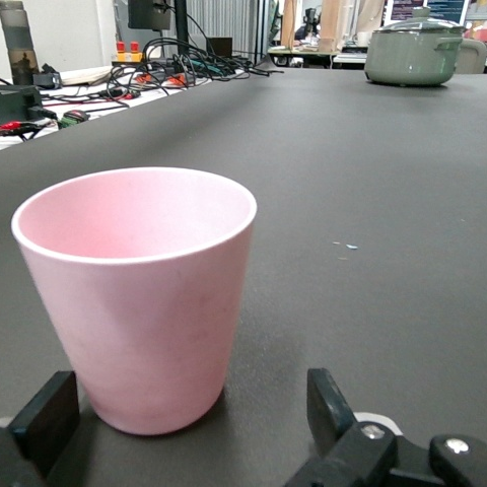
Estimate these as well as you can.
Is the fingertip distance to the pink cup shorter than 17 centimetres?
Yes
